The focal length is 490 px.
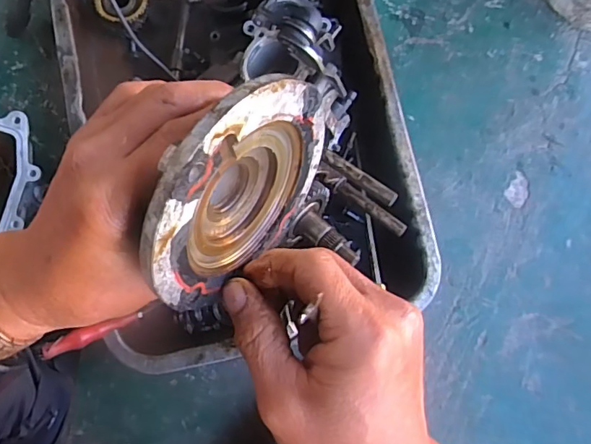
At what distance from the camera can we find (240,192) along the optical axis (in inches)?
9.40

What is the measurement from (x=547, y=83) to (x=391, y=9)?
0.27 meters

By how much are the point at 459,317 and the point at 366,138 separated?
300 millimetres

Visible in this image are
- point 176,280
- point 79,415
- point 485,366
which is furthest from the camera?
point 485,366

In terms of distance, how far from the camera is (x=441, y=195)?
0.79m

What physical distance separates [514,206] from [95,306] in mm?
723

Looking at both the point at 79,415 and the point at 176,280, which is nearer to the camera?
the point at 176,280

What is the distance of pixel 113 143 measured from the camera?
0.19 meters

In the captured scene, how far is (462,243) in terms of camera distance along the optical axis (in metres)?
0.78

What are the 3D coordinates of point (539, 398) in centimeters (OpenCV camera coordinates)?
(34.3, 24.9, 77.8)

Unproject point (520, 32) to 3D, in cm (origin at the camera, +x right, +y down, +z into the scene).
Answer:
(36.0, -30.9, 83.2)

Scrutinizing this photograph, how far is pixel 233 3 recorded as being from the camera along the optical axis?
71.5cm

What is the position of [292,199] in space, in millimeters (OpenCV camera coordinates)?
(-2, -12, 260)

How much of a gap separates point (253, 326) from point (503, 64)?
29.49 inches

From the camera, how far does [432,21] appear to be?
0.81 metres

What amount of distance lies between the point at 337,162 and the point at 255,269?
1.070ft

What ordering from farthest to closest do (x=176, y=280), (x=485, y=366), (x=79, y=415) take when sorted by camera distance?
(x=485, y=366), (x=79, y=415), (x=176, y=280)

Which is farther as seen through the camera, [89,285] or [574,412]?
[574,412]

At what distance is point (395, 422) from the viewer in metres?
0.22

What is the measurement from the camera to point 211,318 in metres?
0.70

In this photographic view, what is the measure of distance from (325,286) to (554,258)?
68.8 cm

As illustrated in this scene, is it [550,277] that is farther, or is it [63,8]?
[550,277]

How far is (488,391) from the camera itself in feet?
2.54
